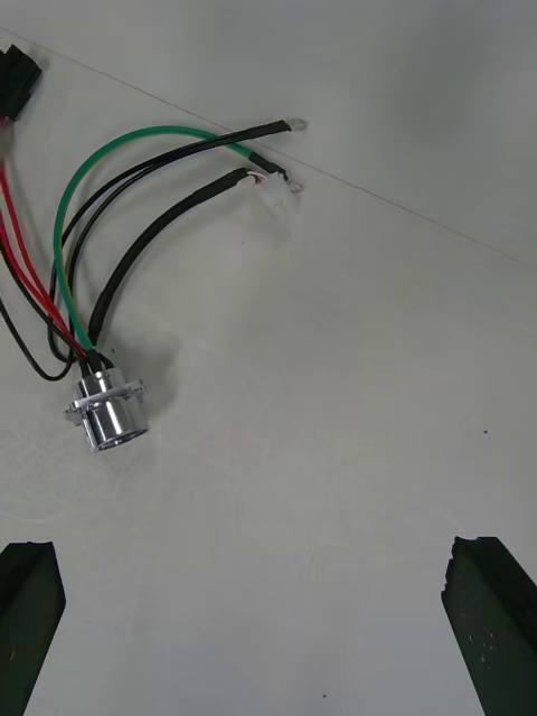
Query: From where the camera sits, does pixel [60, 55] lie nearer than pixel [396, 567]?
[A] Yes
[B] No
Result: [A] Yes
Query: From where the camera sits, does pixel [223, 524] lie nearer than pixel [116, 138]?
[A] Yes
[B] No
Result: [B] No
Query: What's the distance from my viewpoint to pixel [262, 167]?
[A] 40 centimeters
[B] 19 centimeters
Result: [B] 19 centimeters
Query: How far into the scene is pixel [420, 140], counting from the camera?
[A] 33 centimeters
[B] 19 centimeters
Result: [B] 19 centimeters
